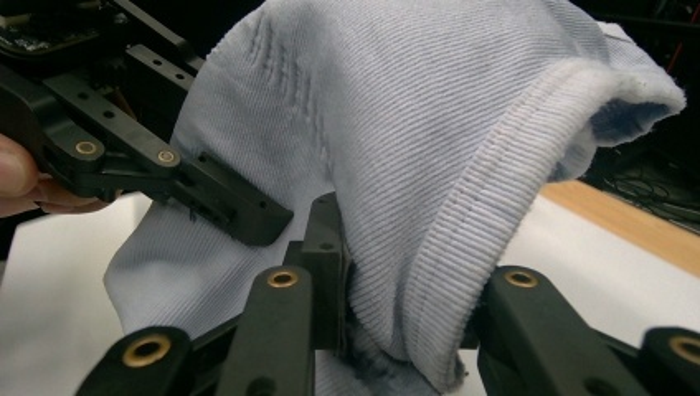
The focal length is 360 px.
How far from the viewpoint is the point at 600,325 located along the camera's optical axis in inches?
10.23

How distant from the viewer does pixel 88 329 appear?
0.854 ft

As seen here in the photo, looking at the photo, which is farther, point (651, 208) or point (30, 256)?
point (651, 208)

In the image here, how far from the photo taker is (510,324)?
0.061 meters

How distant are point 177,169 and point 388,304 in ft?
0.296

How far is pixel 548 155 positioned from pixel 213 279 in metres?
0.118

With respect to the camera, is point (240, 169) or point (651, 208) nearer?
point (240, 169)

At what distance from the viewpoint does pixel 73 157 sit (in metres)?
0.109

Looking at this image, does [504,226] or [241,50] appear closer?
[504,226]

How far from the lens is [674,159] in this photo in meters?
1.437

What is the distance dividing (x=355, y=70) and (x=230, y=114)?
0.064 meters

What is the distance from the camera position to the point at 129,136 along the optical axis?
0.121 meters

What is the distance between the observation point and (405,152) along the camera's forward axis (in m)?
0.075

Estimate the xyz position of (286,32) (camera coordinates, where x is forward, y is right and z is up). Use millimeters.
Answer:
(117, -21, 54)

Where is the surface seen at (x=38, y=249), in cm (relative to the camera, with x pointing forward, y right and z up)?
(32.3, -28.2, -4.7)

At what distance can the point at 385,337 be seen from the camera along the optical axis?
7.9 centimetres

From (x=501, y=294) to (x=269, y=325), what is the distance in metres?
0.042

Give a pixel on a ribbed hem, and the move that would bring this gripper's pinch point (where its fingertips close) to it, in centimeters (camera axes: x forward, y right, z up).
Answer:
(461, 273), offset (-4.3, 1.3, -0.8)
